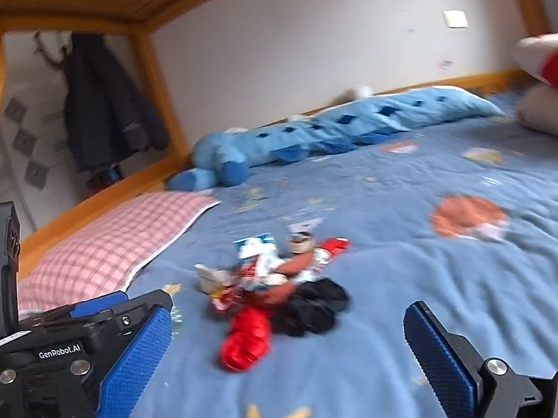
The black cloth at pixel (x=112, y=121) sits 108.8 centimetres from the camera.
The black scrunchie sits 32.0 centimetres from the camera.
The blue bedspread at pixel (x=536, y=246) sits 28.2 centimetres from the camera.
As the crow flies, the blue bedspread at pixel (x=536, y=246) to the black scrunchie at pixel (x=312, y=307) is 30.9 centimetres.
